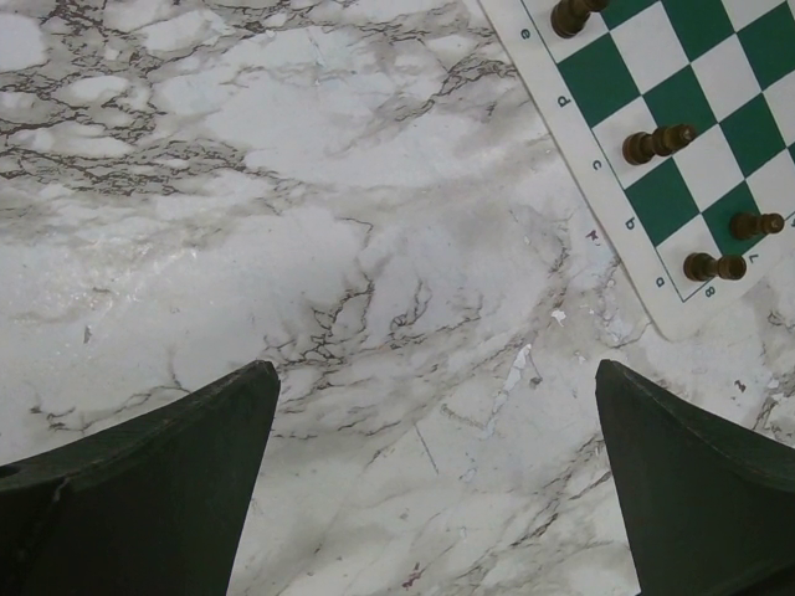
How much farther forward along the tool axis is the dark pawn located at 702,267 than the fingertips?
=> 0.126 m
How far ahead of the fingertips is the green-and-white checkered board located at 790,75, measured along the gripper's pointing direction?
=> 0.226 m
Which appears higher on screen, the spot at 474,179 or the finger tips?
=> the spot at 474,179
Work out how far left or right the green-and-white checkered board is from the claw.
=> right by 0.205 m
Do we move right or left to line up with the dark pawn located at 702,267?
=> right
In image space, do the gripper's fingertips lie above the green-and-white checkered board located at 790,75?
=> no
